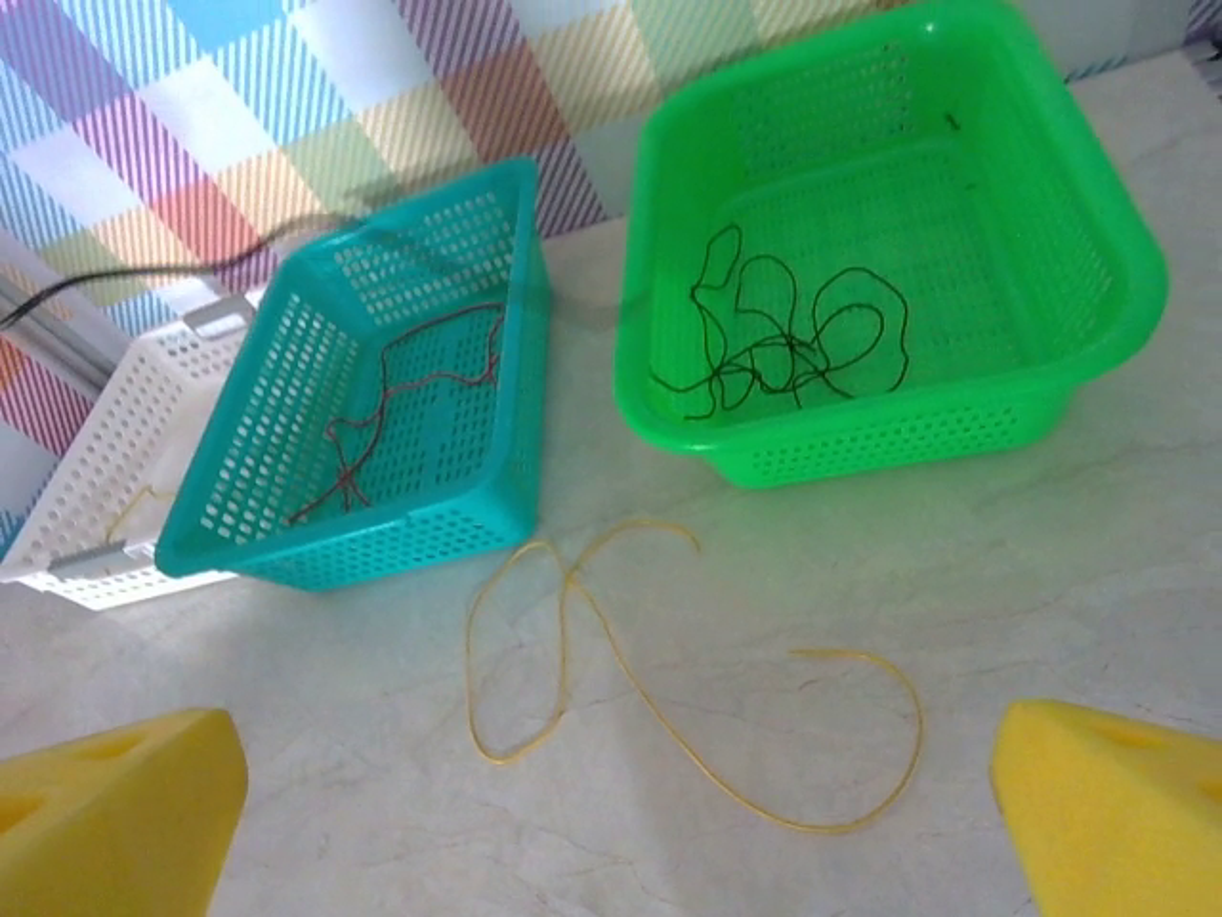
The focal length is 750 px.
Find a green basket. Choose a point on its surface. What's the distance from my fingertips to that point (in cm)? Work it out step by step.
Where the fingertips would meet: pixel (614, 744), depth: about 9.3 cm
Green basket: pixel (892, 249), depth: about 53.1 cm
Ahead = object depth - fingertip depth = 53.1 - 9.3 = 43.8 cm
Right of the fingertips: about 20.5 cm
Down from the fingertips: about -18.6 cm
Straight-line distance = sqrt(ahead^2 + right^2 + down^2) = sqrt(43.8^2 + 20.5^2 + (-18.6)^2) = 51.8 cm
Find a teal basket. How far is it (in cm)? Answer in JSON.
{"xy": [409, 277], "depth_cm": 68.8}
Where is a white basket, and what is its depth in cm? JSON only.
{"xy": [142, 421], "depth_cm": 74.3}
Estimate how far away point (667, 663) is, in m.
0.416
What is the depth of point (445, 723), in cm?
44.9
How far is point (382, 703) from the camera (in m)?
0.475
